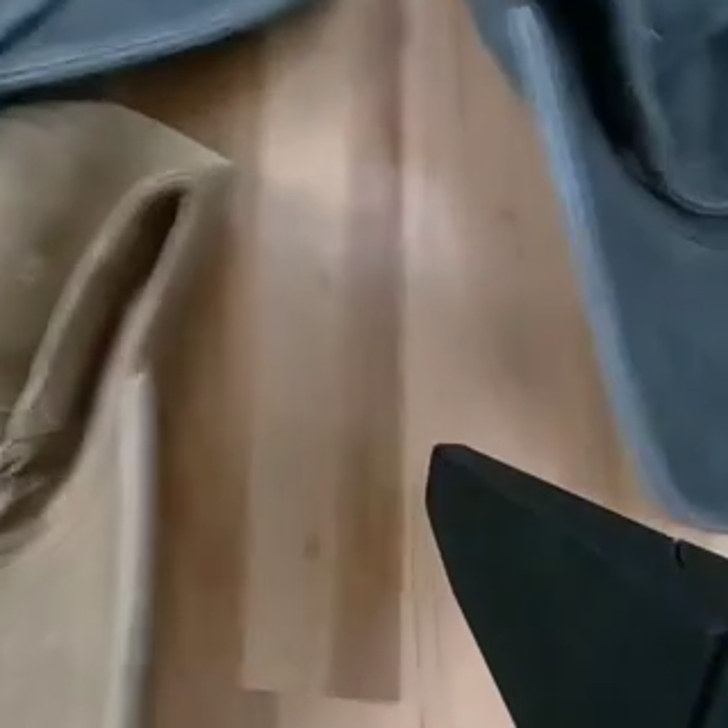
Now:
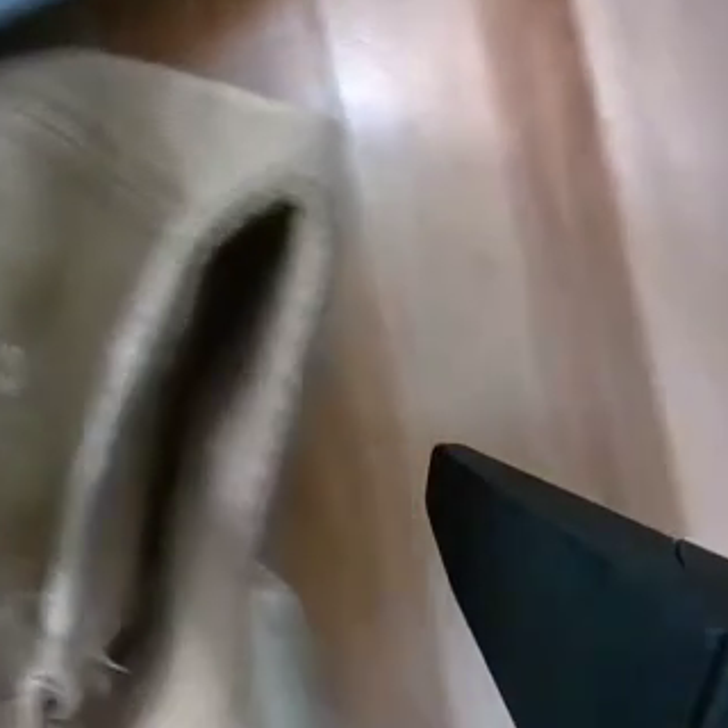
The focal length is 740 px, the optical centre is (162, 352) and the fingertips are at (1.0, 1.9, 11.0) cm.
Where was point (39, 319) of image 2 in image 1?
[54, 243]
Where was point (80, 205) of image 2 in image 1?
[91, 182]
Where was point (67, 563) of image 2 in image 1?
[36, 377]
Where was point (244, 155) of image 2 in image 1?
[173, 167]
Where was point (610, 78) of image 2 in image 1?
[415, 191]
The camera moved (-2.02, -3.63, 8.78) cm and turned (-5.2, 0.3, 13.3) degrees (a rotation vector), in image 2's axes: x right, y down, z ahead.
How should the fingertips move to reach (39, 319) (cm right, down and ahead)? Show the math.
In image 1: (54, 243)
Lens distortion: small
With the camera's turn undone = (54, 243) rotated by (5.2, -0.3, -13.3) degrees = (18, 203)
Shift in y = 203 - 319 = -116 px
Pixels from centre = 203 - 352 = -149 px
Depth = (focal length * move down - pixels from centre * move ahead) / shift = (740 * (-3.63) - (-149) * 8.78) / (-116) = (-2686.2 - (-1308.22)) / (-116) = -1377.98 / (-116) = 11.9 cm
Right of the camera = (x - centre x) * depth / focal length = (39 - 162) * 11.9 / 740 = -2.0 cm
Down from the camera = (y - centre y) * depth / focal length = (319 - 352) * 11.9 / 740 = -0.5 cm
Offset = (right, down, depth) - fingertips = (-2.0, -0.5, 11.9) - (1.0, 1.9, 11.0) = (-3.0, -2.4, 0.9) cm
Would closing now pinch that exact spot? no
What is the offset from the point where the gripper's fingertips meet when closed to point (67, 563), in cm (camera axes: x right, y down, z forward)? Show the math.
In image 1: (36, 377)
Lens distortion: small
With the camera's turn undone = (36, 377) rotated by (5.2, -0.3, -13.3) degrees = (34, 339)
Shift in y = 339 - 563 = -224 px
Pixels from centre = 339 - 352 = -13 px
Depth = (focal length * move down - pixels from centre * move ahead) / shift = (740 * (-3.63) - (-13) * 8.78) / (-224) = (-2686.2 - (-114.14)) / (-224) = -2572.06 / (-224) = 11.5 cm
Right of the camera = (x - centre x) * depth / focal length = (67 - 162) * 11.5 / 740 = -1.5 cm
Down from the camera = (y - centre y) * depth / focal length = (563 - 352) * 11.5 / 740 = 3.3 cm
Offset = (right, down, depth) - fingertips = (-1.5, 3.3, 11.5) - (1.0, 1.9, 11.0) = (-2.5, 1.4, 0.5) cm
Would closing now pinch that exact spot? maybe
